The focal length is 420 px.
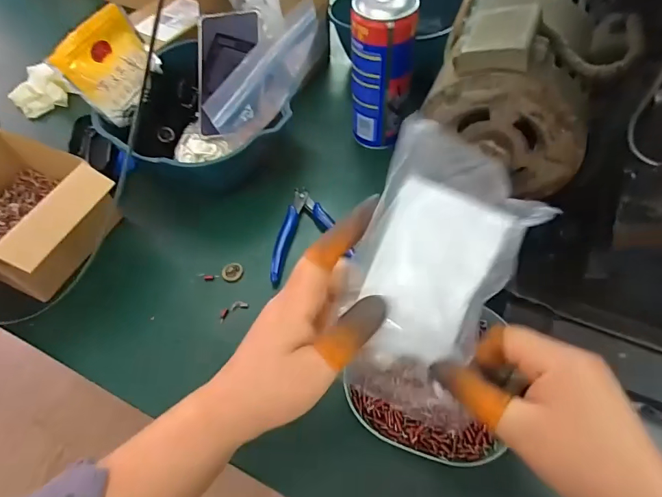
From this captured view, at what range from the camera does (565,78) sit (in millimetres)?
306

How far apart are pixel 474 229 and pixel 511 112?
0.398 feet

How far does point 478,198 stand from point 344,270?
0.298ft

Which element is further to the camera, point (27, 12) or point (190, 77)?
point (27, 12)

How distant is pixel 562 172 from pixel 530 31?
110 mm

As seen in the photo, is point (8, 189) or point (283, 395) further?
point (8, 189)

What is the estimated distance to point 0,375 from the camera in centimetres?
111.0

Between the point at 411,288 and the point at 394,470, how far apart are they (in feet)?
0.493

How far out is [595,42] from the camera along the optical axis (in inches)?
12.87

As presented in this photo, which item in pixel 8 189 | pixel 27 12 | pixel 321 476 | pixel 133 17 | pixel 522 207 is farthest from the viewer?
pixel 27 12

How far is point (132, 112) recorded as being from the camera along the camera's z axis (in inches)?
18.72

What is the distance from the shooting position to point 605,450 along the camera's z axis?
0.200 meters

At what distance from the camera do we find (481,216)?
9.54 inches

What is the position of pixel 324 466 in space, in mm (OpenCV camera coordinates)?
(-4, 165, 310)

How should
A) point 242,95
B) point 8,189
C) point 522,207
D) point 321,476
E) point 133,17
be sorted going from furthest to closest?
1. point 133,17
2. point 8,189
3. point 242,95
4. point 321,476
5. point 522,207

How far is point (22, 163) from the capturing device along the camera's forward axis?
0.465 metres

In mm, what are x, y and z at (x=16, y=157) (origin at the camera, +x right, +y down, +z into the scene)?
(-350, -101, 458)

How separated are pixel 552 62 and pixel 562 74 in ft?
0.037

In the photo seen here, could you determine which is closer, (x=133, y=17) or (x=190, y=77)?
(x=190, y=77)

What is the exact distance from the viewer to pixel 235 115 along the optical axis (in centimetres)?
40.3

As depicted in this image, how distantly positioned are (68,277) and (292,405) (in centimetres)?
30.9

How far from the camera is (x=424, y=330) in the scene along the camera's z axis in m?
0.264

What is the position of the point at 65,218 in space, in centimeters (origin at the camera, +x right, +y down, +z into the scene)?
(-22.9, -2.6, 35.4)
